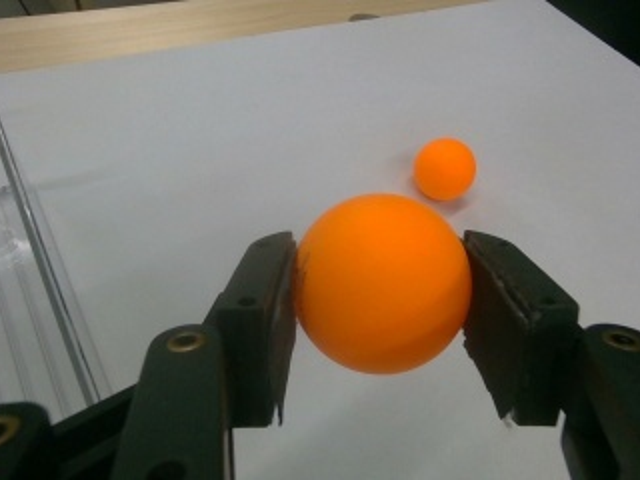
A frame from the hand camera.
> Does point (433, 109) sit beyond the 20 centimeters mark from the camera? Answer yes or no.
Yes
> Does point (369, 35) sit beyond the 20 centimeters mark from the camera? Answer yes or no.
Yes
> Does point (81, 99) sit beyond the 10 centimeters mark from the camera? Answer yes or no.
Yes
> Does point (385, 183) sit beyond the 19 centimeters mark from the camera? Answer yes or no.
Yes
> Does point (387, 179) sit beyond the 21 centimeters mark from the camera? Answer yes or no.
Yes
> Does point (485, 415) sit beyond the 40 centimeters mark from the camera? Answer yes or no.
No
